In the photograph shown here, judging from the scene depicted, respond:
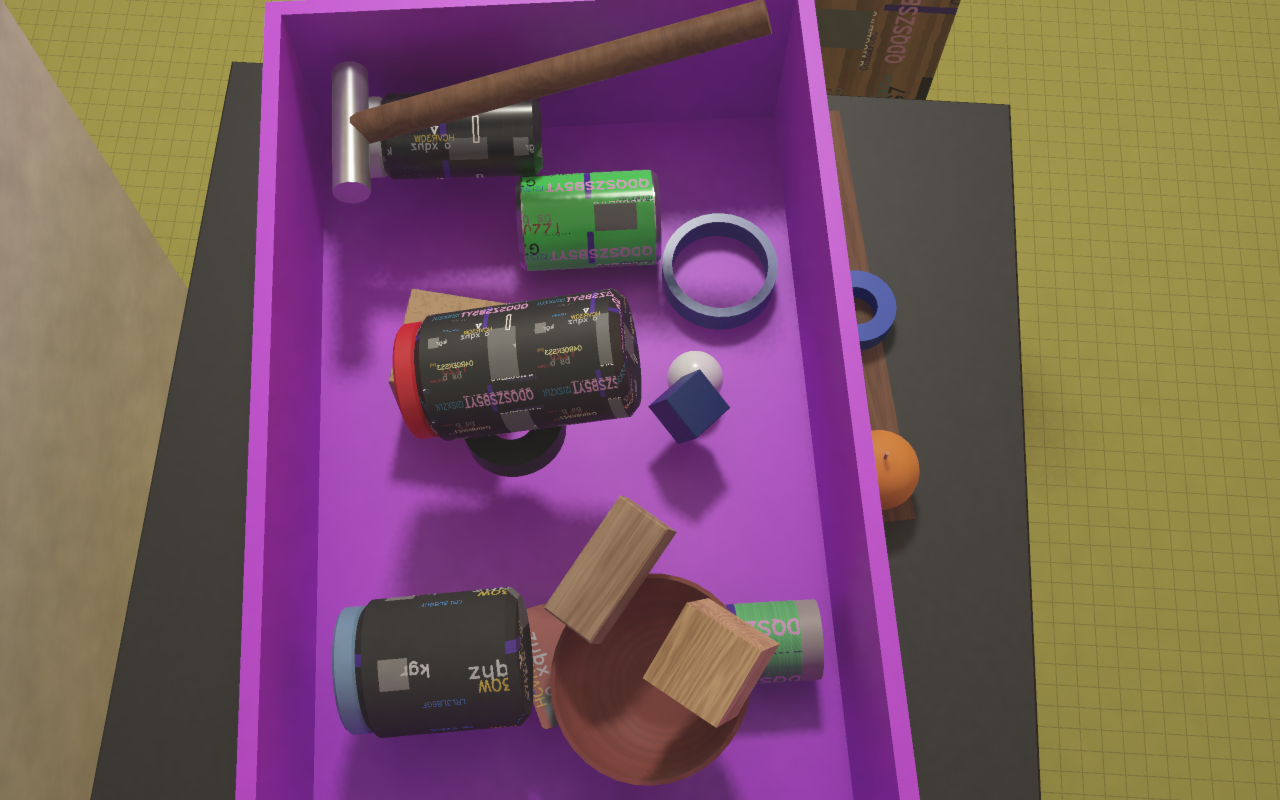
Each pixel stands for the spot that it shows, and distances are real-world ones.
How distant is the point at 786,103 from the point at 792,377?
21.8 cm

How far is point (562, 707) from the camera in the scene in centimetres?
94.6

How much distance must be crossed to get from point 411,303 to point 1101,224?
1161 mm

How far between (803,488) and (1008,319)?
0.730 feet

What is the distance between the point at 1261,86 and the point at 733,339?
1.223 metres

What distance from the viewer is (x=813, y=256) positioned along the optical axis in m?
1.043

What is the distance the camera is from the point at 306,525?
102.7cm

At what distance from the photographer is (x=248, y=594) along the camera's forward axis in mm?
881

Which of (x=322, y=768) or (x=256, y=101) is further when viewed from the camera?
(x=256, y=101)

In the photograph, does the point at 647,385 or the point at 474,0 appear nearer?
the point at 474,0

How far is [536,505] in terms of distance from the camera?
107.8 cm

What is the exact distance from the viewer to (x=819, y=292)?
1.026 meters

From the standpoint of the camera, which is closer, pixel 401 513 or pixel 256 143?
pixel 401 513

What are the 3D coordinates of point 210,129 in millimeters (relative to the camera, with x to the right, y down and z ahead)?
(-581, -366, 1937)

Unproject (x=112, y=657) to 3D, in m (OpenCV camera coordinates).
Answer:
(-0.557, 0.272, 1.512)

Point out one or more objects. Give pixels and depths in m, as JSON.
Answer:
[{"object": "block", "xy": [689, 407], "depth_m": 1.033}, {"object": "jar", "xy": [434, 663], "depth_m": 0.894}]

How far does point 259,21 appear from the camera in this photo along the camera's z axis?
2.002 metres

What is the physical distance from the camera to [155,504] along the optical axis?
107.8cm
